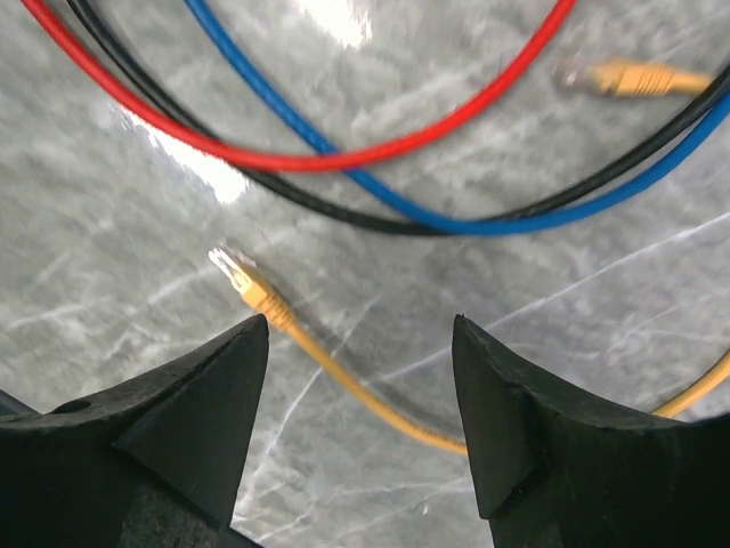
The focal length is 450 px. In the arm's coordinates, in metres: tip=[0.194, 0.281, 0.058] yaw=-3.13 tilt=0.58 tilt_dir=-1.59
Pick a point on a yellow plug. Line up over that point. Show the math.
Yellow plug: pixel (619, 77)
Spot straight below the gripper: (360, 281)
Offset right in the image ≈ 0.102 m
Offset up in the image ≈ 0.083 m
Image right, in the arm's axes = (cos(yaw), sin(yaw)) = (cos(-3.13), sin(-3.13)) = (-1.000, -0.012)
Image up, in the arm's axes = (-sin(yaw), cos(yaw)) = (0.012, -1.000)
Move = offset right × image right + offset up × image up = 0.102 × (-1.000, -0.012) + 0.083 × (0.012, -1.000) = (-0.101, -0.084) m
Target = tip + move = (0.194, 0.281) + (-0.101, -0.084) = (0.093, 0.197) m
Length of the move = √((-0.101)² + (-0.084)²) = 0.131 m
Lined up before moving (within 0.02 m)? 0.131 ≥ 0.02, so no
